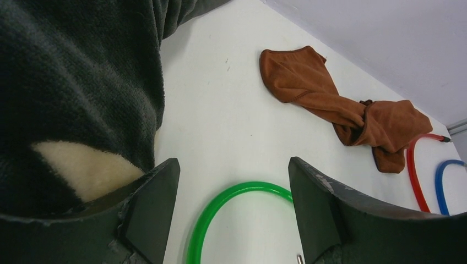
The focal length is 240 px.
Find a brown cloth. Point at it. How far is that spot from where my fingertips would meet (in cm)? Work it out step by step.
Where the fingertips would meet: at (234, 162), depth ≈ 14.9 cm
Brown cloth: at (380, 124), depth ≈ 49.0 cm
Forward = object depth - fingertip depth = 49.0 - 14.9 = 34.1 cm
Right of the fingertips ≈ 29.8 cm
Down from the fingertips ≈ -3.7 cm
Straight-line distance = √(forward² + right² + down²) = √(34.1² + 29.8² + (-3.7)²) = 45.4 cm
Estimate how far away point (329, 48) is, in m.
0.594
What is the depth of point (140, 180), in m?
0.104
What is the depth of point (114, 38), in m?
0.119
